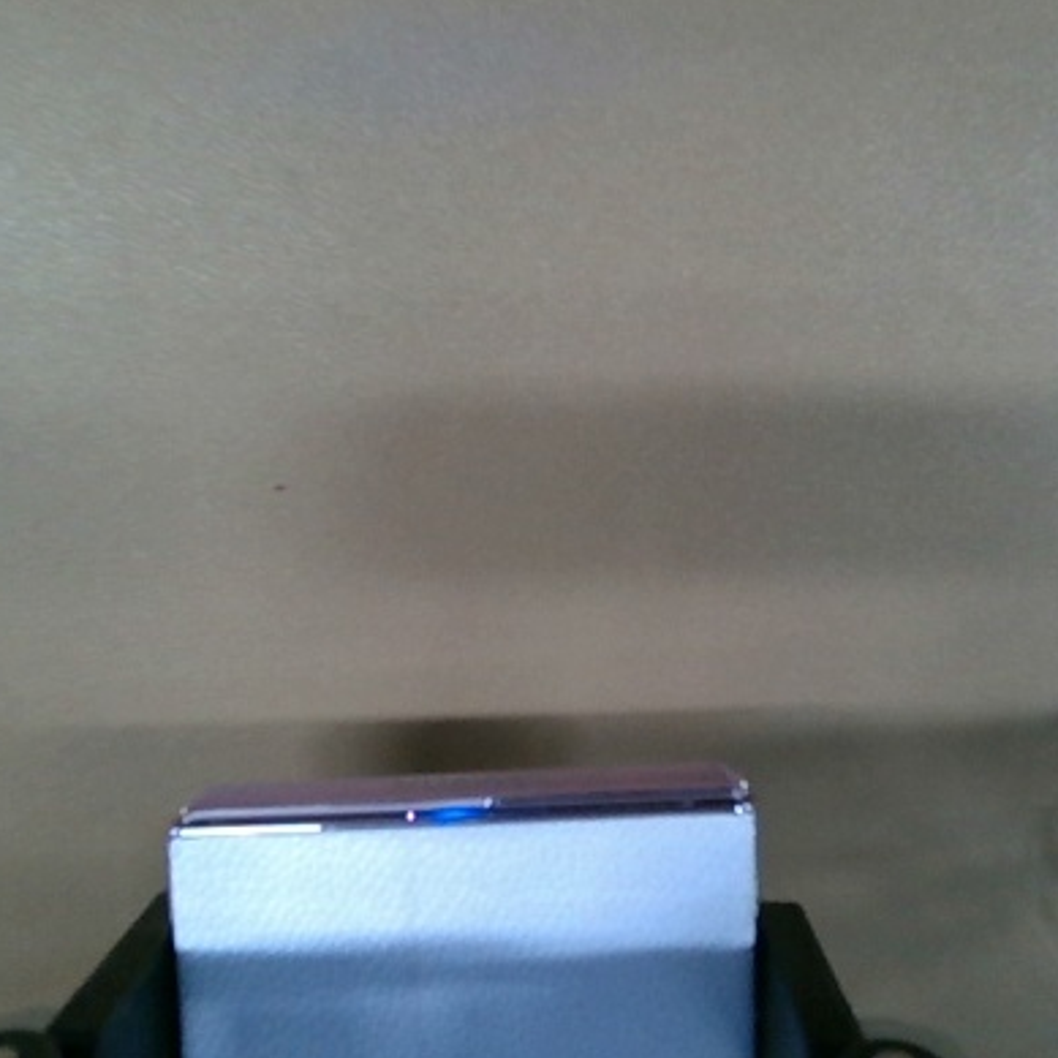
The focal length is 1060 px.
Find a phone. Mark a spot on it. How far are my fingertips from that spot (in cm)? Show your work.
Where the fingertips would meet: pixel (489, 936), depth ≈ 16.4 cm
Phone: pixel (463, 985), depth ≈ 13.4 cm
Ahead = object depth - fingertip depth = 13.4 - 16.4 = -3.0 cm
Right of the fingertips ≈ -0.1 cm
Down from the fingertips ≈ -0.4 cm
Distance = √(ahead² + right² + down²) = √((-3.0)² + (-0.1)² + (-0.4)²) = 3.0 cm
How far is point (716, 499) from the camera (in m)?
0.179
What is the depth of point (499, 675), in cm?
18.3
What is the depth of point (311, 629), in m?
0.180
